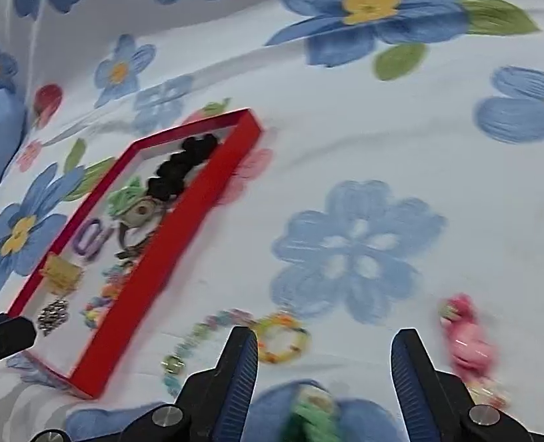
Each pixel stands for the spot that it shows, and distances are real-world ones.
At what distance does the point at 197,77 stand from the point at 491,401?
1.683ft

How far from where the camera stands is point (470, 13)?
36.4 centimetres

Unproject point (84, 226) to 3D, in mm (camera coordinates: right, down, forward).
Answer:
(-208, 5, 420)

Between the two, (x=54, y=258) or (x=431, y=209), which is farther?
(x=54, y=258)

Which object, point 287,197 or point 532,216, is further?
point 287,197

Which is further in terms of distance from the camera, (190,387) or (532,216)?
(532,216)

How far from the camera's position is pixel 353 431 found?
16.3 cm

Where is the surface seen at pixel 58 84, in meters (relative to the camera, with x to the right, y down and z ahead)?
(-0.446, -0.279, 0.732)

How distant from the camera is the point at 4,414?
0.250 m

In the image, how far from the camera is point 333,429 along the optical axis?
0.521ft

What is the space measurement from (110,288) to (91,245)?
0.333 ft

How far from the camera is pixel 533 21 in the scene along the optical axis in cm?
33.3

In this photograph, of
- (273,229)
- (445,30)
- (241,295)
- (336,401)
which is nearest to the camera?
(336,401)

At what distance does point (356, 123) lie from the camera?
1.073 ft

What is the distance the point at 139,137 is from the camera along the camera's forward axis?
56.3 centimetres

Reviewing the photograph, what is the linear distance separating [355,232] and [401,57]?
0.220m

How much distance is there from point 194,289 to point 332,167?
0.135 metres

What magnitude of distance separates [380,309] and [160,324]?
0.153m

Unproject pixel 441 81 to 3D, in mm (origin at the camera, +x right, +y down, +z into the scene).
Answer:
(144, -123, 321)

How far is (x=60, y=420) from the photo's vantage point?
215mm

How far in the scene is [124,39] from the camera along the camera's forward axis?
0.634 metres

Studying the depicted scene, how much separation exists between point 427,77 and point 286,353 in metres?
0.267

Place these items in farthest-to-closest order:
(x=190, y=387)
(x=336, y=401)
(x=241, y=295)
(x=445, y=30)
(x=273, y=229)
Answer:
1. (x=445, y=30)
2. (x=273, y=229)
3. (x=241, y=295)
4. (x=336, y=401)
5. (x=190, y=387)
